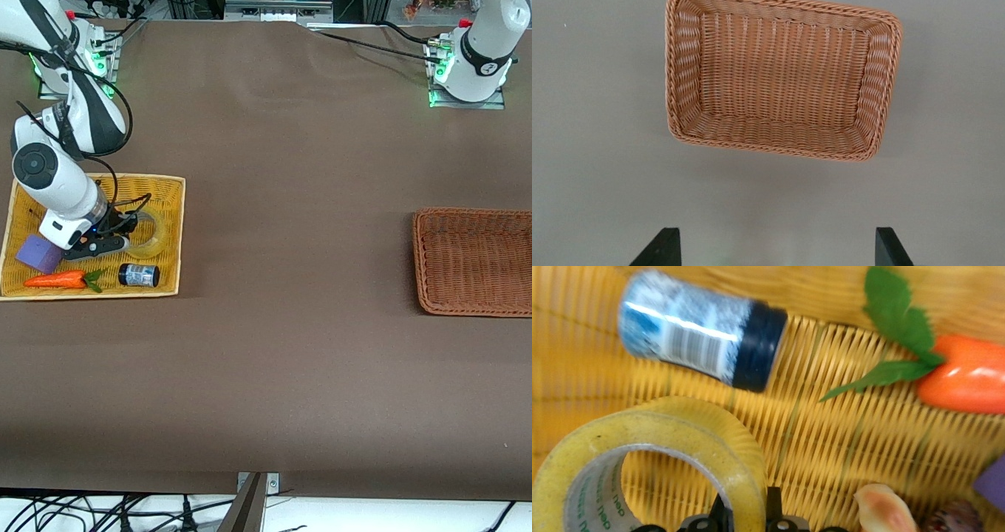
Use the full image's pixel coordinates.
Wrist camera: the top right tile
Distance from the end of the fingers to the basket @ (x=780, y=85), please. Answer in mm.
Something like 412 millimeters.

